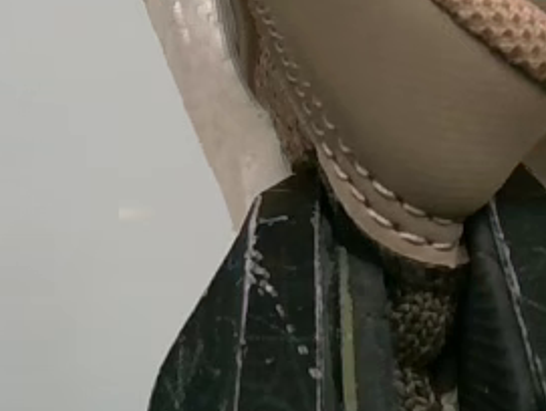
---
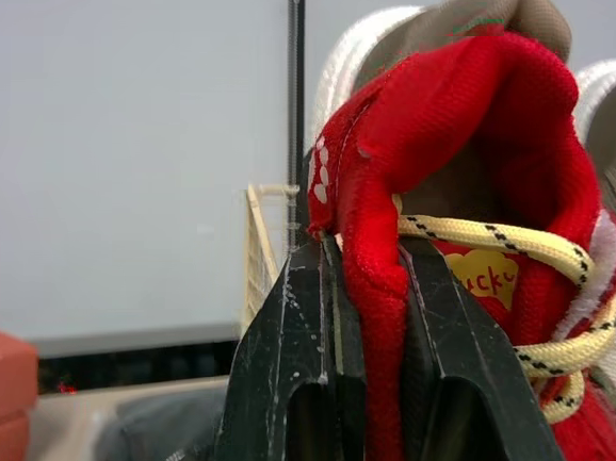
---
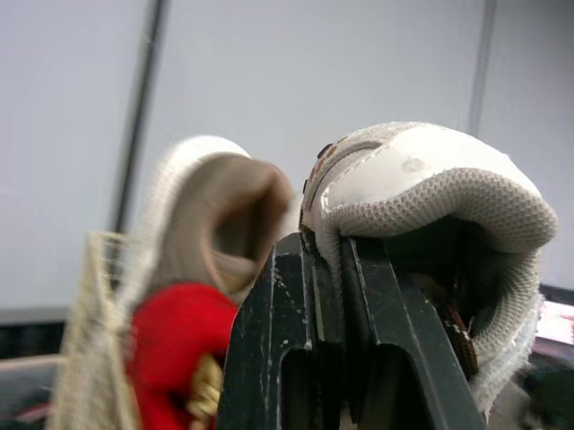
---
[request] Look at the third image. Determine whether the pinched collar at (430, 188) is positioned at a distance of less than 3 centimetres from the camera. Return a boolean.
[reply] False
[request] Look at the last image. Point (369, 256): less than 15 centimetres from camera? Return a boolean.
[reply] True
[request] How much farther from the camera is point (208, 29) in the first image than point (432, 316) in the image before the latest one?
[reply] 3.9 centimetres.
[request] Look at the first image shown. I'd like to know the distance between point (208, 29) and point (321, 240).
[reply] 4.1 centimetres.
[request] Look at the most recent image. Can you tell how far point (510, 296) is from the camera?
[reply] 7.2 centimetres.
